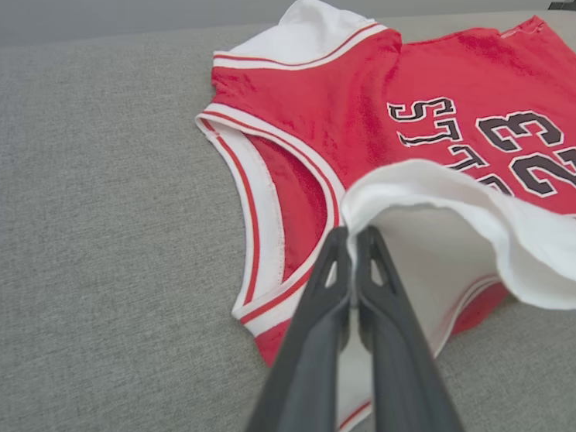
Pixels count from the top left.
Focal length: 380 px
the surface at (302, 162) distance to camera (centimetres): 25.4
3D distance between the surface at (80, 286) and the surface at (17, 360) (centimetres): 4.1
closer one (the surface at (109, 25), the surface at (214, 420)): surface at (214, 420)
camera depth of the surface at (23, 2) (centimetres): 52.8
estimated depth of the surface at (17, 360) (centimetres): 18.6
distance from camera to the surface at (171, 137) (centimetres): 27.1
